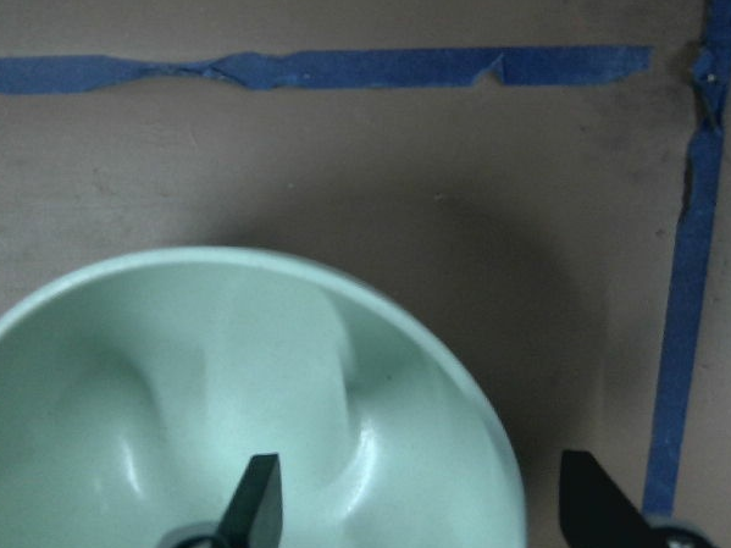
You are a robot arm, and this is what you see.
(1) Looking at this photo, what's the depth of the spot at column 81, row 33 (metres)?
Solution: Approximately 0.155 metres.
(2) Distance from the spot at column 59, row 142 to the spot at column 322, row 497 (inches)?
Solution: Approximately 5.2 inches.
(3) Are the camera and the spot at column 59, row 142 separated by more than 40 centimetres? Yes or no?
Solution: No.
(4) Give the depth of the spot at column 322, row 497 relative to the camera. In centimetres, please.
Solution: Approximately 17.9 centimetres.
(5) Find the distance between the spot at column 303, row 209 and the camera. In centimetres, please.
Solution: Approximately 16.3 centimetres.
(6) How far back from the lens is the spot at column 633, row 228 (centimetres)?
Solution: Approximately 15.9 centimetres.
